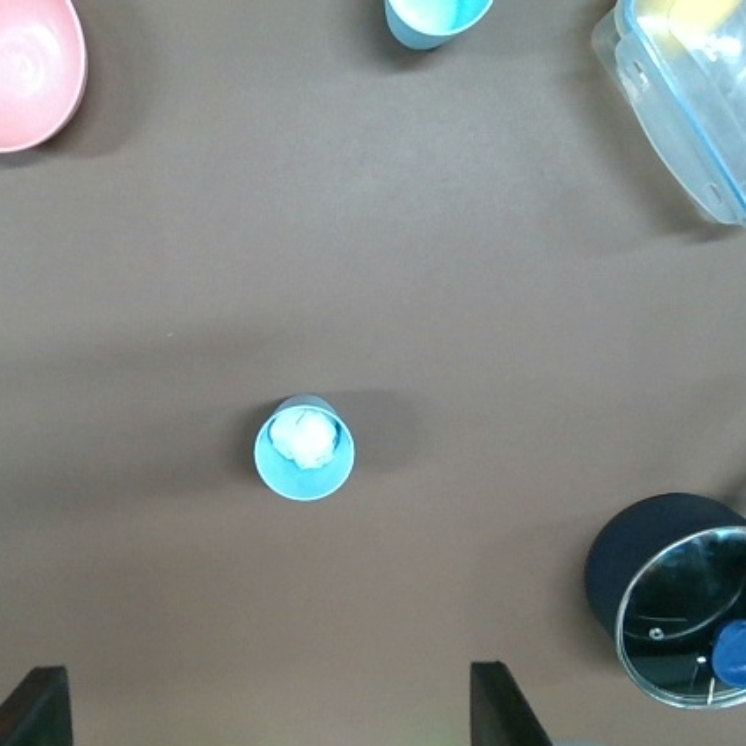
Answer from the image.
For the fingers to line up with the patch-marked cup at pixel (305, 449), the hand should shift 0.4 cm to the right.
Measured from the camera, the patch-marked cup at pixel (305, 449) is 57.0 cm away.
